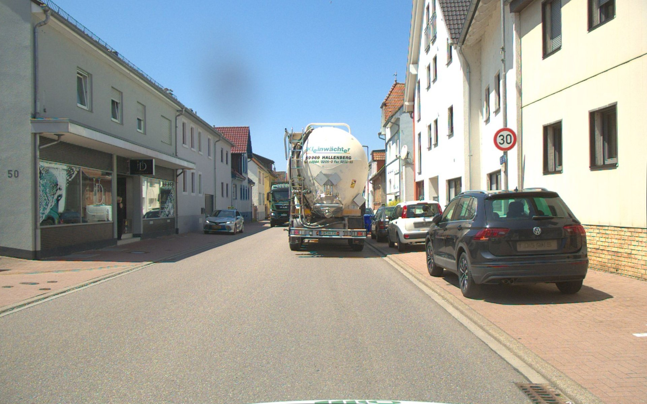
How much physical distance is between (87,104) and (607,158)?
16.2 meters

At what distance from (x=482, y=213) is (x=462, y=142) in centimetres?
1296

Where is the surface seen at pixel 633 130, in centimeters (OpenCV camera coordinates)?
(545, -116, 974)

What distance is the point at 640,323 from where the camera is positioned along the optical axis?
254 inches

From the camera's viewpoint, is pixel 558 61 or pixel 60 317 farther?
pixel 558 61

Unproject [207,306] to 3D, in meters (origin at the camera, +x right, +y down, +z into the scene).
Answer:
(-1.84, 1.55, 8.21)

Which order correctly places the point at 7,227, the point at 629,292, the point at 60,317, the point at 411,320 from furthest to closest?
the point at 7,227 > the point at 629,292 > the point at 60,317 > the point at 411,320

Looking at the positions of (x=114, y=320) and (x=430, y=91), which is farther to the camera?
(x=430, y=91)

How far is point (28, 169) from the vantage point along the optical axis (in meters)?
14.9

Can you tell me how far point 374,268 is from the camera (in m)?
13.0

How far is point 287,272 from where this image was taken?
39.6ft

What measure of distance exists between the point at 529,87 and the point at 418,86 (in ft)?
58.7

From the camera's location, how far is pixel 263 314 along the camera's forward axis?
743 cm

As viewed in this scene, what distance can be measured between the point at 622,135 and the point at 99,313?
941 centimetres

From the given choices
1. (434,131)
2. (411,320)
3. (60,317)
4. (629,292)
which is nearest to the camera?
(411,320)

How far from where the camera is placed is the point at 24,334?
6670 millimetres

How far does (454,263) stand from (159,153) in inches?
667

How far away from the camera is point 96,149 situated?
19220mm

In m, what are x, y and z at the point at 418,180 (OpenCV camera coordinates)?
(5.23, -1.00, 31.73)

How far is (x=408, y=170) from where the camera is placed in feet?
122

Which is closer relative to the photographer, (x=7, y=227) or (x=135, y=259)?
(x=7, y=227)

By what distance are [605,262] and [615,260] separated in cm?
35

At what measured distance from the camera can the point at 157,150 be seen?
75.4ft
